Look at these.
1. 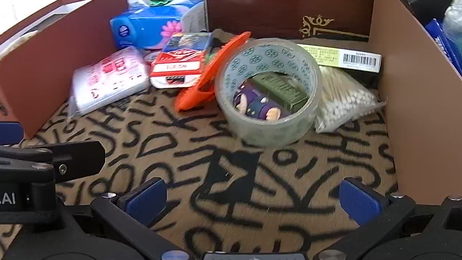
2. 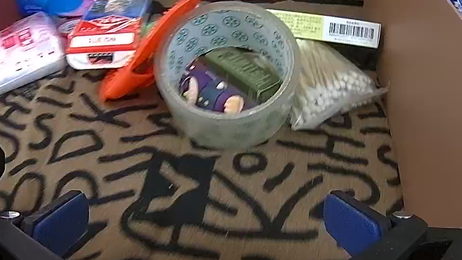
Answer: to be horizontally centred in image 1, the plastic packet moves right.
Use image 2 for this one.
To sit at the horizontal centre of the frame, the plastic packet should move right.
